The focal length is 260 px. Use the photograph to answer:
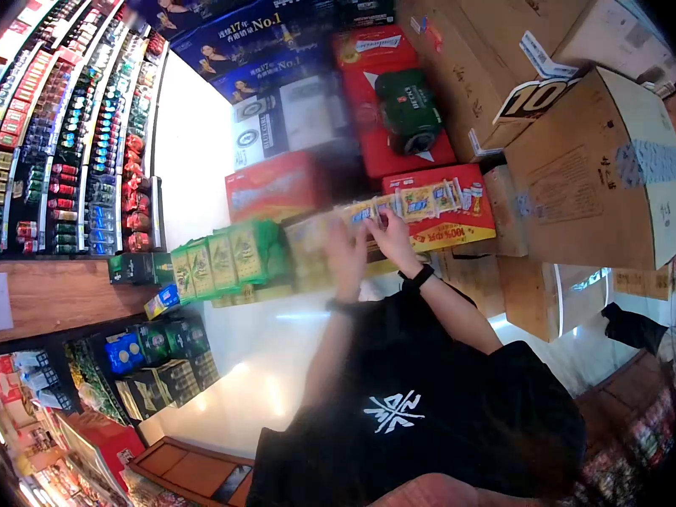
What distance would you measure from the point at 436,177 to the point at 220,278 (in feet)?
1.902

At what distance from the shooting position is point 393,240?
1.711 feet

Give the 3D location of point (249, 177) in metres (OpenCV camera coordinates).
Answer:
(-0.270, -0.232, 0.736)

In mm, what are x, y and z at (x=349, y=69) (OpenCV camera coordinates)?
(47, -683, 786)

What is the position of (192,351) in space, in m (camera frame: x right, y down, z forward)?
(-0.951, 0.644, 1.430)

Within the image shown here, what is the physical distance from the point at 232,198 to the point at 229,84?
15.65 inches

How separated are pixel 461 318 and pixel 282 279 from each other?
46.7 centimetres

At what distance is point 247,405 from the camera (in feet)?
6.295

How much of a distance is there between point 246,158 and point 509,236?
801mm

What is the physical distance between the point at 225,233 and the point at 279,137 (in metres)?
0.384

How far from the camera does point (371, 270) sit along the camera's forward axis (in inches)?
53.11

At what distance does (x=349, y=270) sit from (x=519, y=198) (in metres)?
0.444

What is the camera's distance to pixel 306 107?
699mm

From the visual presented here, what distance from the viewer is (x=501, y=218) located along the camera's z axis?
0.570m

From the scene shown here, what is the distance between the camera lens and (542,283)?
56.0 cm

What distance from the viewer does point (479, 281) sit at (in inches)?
35.20

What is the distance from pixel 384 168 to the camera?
74.3 centimetres

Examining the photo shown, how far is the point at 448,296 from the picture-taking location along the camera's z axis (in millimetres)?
439
